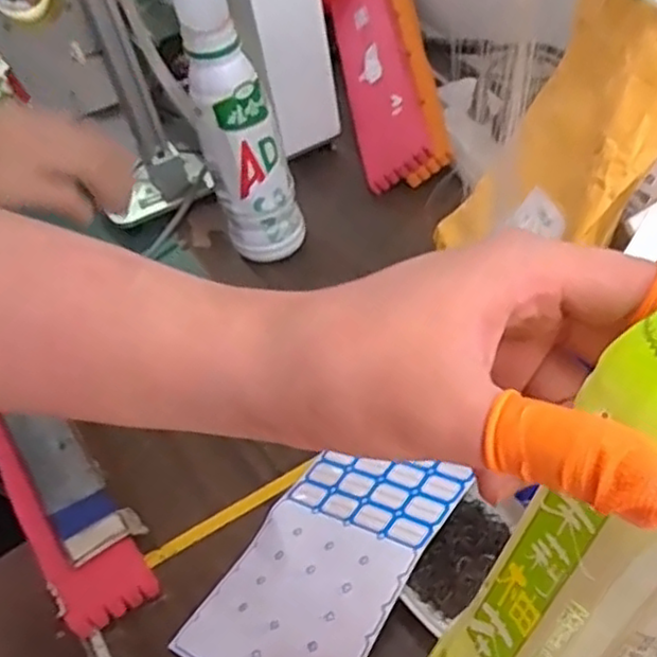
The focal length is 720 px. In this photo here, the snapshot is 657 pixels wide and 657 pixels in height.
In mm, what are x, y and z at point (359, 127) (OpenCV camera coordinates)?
(36, -205, 784)

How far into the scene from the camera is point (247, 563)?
0.46 meters

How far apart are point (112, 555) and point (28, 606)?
0.92 meters

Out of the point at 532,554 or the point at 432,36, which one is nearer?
the point at 532,554

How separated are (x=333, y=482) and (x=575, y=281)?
31.9 centimetres

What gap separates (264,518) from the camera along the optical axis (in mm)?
486

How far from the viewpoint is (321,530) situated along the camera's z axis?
1.505 feet

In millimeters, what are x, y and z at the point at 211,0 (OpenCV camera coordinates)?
(-79, -228, 561)

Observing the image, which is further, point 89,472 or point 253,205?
point 253,205

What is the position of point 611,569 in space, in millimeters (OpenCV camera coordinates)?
(75, 63, 175)

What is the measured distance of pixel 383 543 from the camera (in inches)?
17.02

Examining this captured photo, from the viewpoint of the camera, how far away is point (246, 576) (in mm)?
454

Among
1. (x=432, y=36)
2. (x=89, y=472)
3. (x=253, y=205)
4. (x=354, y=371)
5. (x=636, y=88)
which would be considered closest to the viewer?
(x=354, y=371)

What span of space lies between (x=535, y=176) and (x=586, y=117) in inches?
2.54

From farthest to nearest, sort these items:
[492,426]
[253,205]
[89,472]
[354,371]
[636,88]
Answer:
[253,205] > [89,472] > [636,88] > [354,371] > [492,426]

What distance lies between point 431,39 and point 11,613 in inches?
43.76

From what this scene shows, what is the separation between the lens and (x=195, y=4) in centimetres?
55.6

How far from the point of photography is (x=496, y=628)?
0.702ft

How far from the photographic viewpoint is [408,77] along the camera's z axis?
783mm

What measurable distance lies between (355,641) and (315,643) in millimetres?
24

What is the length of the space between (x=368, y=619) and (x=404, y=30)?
656 mm

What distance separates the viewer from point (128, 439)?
1.812 feet

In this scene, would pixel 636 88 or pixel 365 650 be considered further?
pixel 636 88
